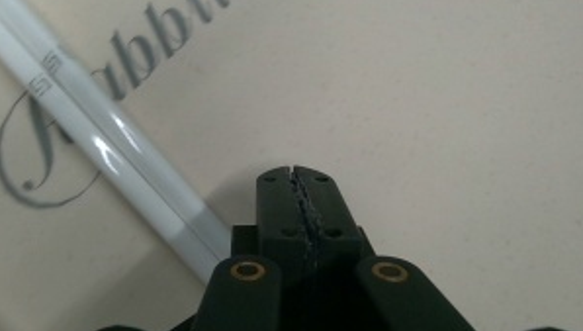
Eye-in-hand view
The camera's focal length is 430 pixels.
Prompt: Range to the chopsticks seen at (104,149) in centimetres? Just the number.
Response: 11.4

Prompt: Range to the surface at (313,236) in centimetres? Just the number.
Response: 7.8

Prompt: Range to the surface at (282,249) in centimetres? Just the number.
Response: 7.5

